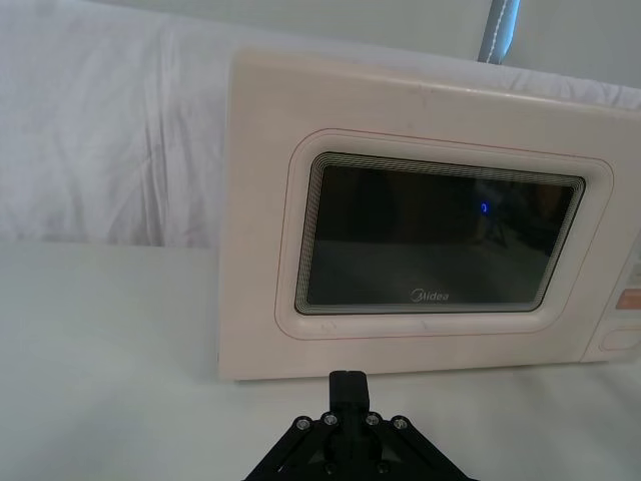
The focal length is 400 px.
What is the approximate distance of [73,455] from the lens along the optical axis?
10.16 inches

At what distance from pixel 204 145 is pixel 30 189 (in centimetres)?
25.5

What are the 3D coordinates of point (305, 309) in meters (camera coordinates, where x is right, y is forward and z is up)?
(-0.014, 0.306, -0.052)

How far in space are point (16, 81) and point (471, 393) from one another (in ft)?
2.153

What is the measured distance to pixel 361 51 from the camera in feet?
1.899

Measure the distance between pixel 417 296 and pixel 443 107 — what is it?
0.150 meters

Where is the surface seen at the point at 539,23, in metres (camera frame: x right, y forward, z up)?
(0.466, 0.849, 0.471)

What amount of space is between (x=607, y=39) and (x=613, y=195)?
812mm

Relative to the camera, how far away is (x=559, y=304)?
36.2cm

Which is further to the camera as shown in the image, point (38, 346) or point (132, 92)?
point (132, 92)

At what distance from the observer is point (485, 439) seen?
12.14 inches

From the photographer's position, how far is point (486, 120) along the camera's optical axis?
0.269 m

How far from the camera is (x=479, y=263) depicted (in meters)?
0.330

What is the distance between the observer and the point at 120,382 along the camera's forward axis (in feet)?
1.045

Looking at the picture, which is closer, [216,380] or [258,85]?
[258,85]

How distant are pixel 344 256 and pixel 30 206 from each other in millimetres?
525

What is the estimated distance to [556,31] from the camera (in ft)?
2.827

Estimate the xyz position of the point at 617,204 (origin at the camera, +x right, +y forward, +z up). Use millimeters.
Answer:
(244, 326, 30)

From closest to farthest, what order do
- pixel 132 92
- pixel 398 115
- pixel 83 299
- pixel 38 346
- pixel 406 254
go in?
pixel 398 115 < pixel 406 254 < pixel 38 346 < pixel 83 299 < pixel 132 92

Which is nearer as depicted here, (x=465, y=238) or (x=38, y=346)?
(x=465, y=238)

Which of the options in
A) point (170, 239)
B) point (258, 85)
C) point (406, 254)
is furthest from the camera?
point (170, 239)

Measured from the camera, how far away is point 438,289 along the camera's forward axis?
0.331 meters

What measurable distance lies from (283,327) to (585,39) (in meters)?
0.991
